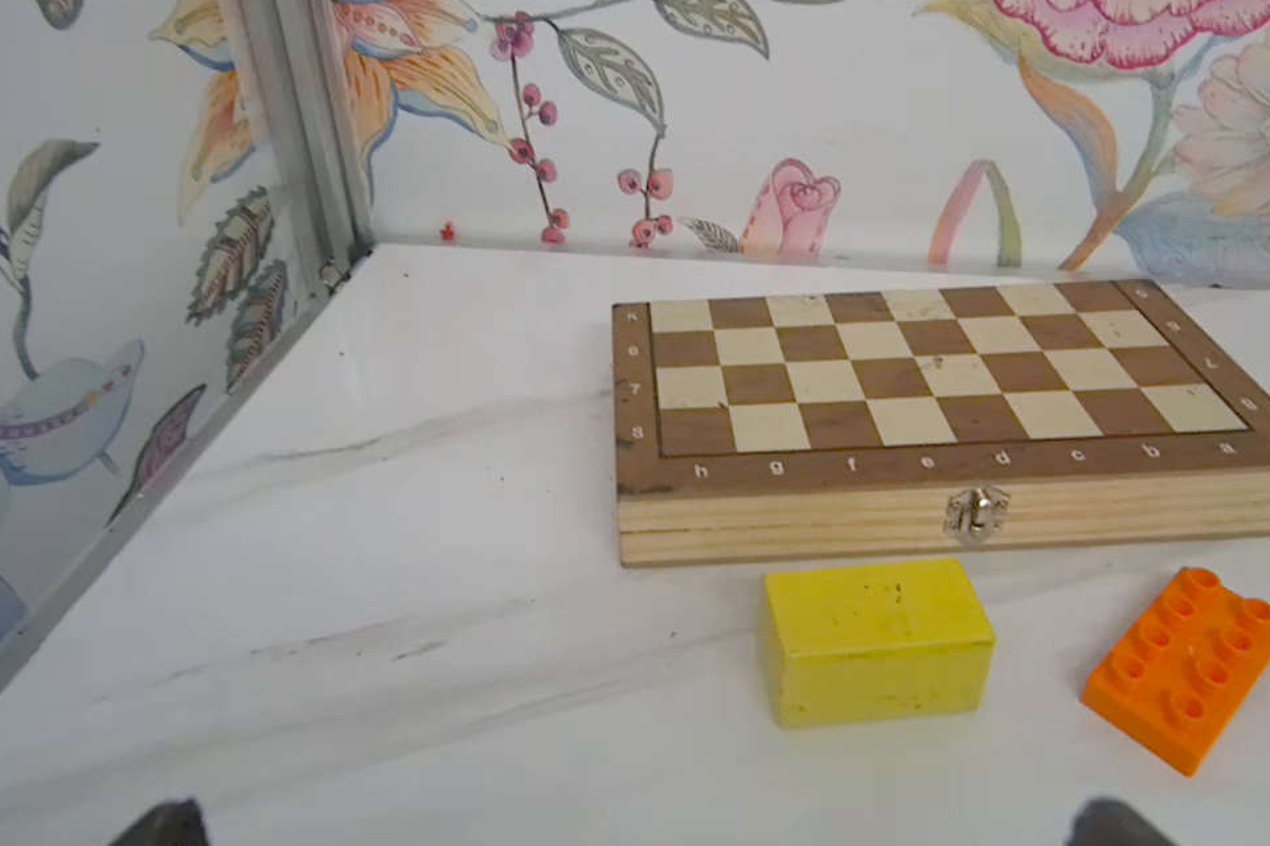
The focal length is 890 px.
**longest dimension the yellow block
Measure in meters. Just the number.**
0.063

